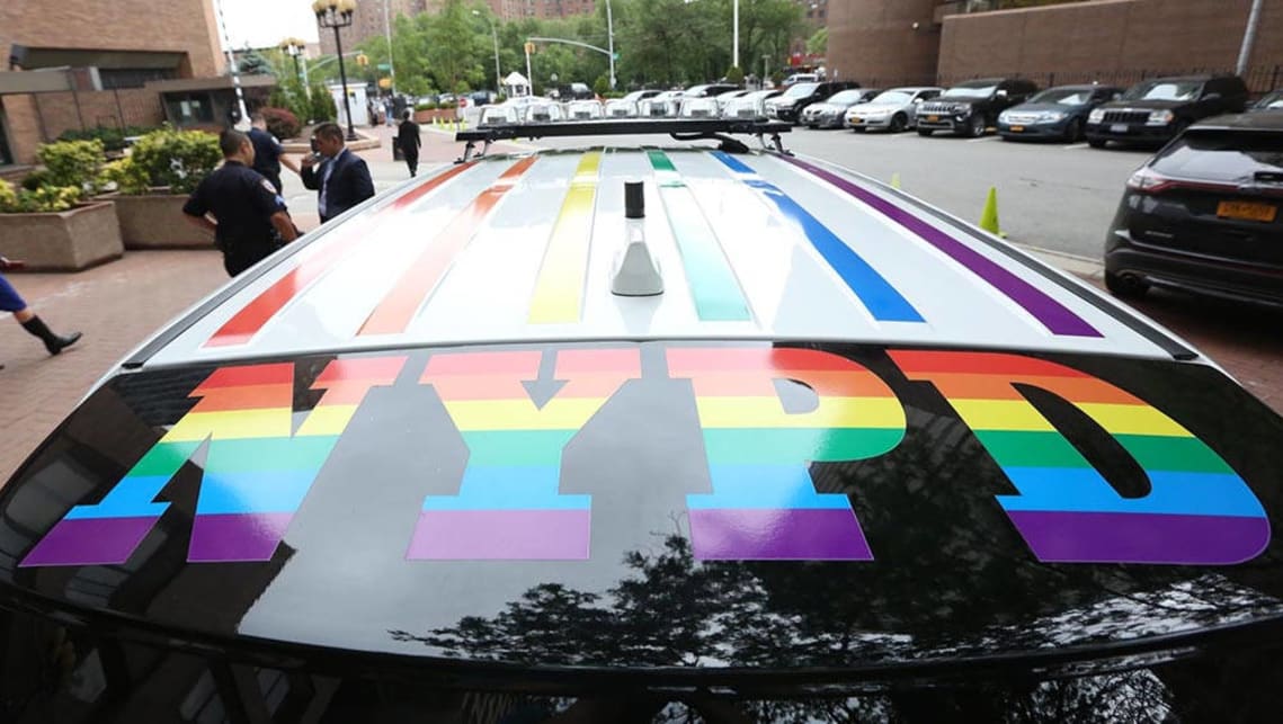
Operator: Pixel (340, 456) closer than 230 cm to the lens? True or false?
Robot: True
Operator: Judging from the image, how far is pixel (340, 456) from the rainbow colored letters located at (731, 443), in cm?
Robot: Best guess: 37.5 cm.
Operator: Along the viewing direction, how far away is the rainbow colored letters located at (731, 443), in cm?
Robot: Somewhere near 97.0 cm.
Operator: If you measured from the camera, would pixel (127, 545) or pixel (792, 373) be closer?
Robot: Pixel (127, 545) is nearer.
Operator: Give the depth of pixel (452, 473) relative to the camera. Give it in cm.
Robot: Maybe 94.1 cm.
